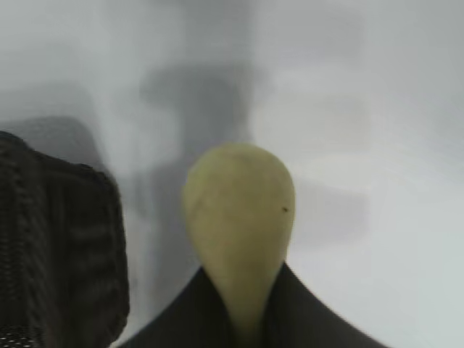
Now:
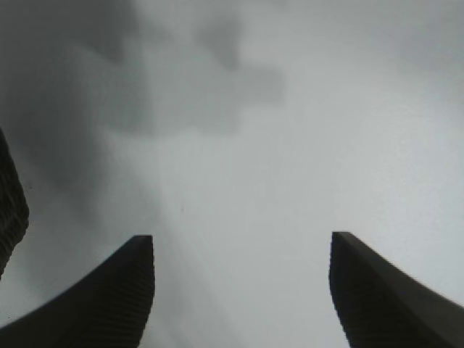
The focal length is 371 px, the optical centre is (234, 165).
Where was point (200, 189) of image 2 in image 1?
hidden
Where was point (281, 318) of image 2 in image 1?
out of view
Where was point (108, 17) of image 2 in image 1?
[213, 120]
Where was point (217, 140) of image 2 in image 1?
[309, 239]
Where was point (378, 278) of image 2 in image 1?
on the gripper
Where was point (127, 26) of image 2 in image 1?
[229, 127]
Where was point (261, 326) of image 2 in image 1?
out of view
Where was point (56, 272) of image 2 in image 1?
out of view
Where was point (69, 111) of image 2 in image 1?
[167, 203]
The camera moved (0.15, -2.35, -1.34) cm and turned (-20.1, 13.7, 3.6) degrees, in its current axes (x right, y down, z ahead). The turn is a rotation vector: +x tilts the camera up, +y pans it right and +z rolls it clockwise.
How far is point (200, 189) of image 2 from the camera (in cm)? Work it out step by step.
In image 1: hidden, so can't triangulate
Estimated depth: about 28.6 cm
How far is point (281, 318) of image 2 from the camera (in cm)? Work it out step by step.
In image 1: out of view, so can't triangulate
Estimated depth: about 31.2 cm
